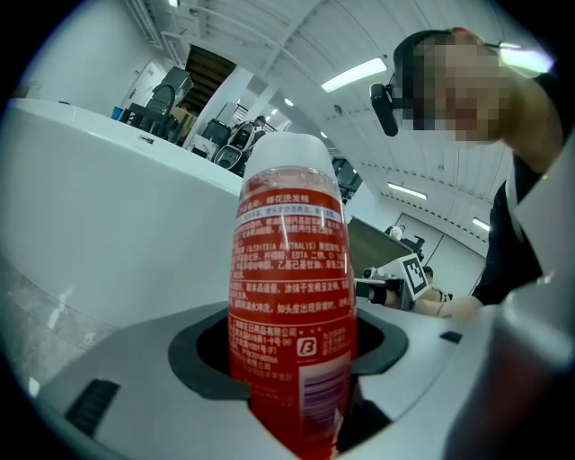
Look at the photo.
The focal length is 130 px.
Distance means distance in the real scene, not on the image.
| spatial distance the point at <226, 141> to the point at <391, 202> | 584.3 centimeters |
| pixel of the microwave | not found |
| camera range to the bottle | 5.8 centimeters |
